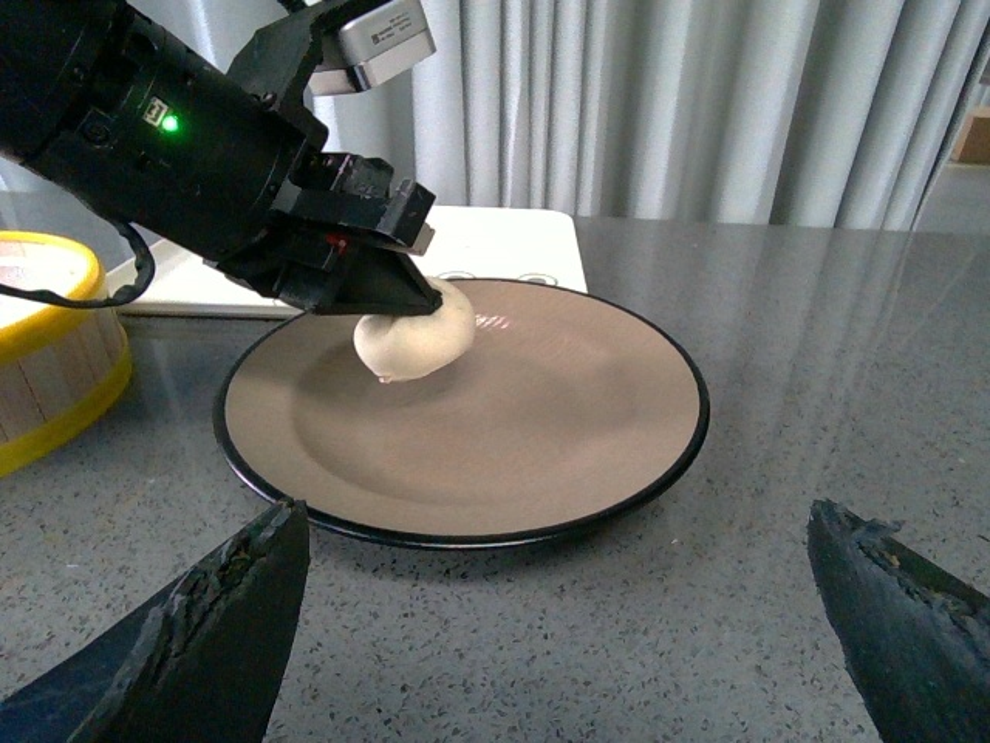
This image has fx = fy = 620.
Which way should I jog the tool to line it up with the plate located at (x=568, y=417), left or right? right
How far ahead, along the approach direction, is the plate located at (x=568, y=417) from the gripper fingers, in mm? 183
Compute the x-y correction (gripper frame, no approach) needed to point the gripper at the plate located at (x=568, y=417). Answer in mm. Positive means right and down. 28, 102
